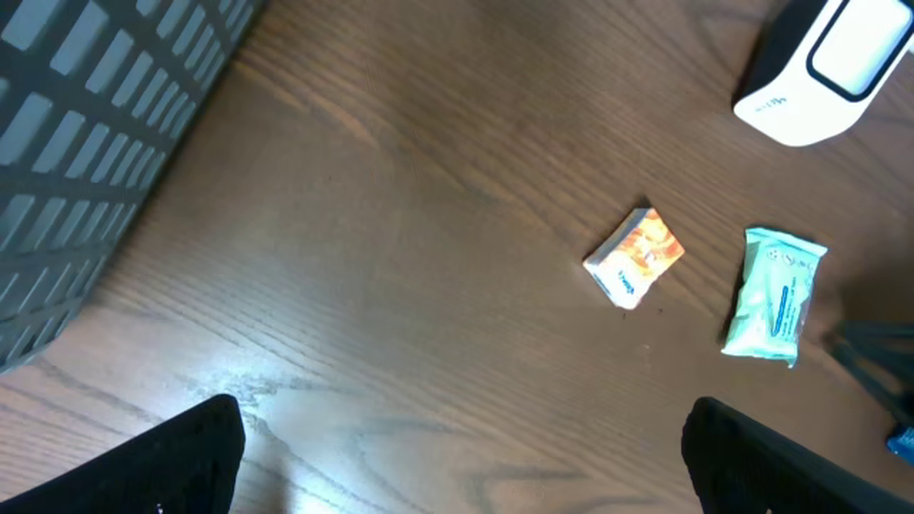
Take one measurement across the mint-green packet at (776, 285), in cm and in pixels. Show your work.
Physical size ≈ 12.4 cm
Endpoints: (762, 357), (787, 234)
Size in the image = √((787 - 762)² + (357 - 234)²) = 126 px
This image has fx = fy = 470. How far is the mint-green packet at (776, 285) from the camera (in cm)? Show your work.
Distance = focal length × physical size / size in the image = 470 × 12.4 / 126 = 46.3 cm
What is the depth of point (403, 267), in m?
0.372
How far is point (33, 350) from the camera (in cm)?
29.6
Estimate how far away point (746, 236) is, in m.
0.448
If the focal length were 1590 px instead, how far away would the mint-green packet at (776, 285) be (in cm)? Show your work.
Distance = focal length × physical size / size in the image = 1590 × 12.4 / 126 = 156.5 cm
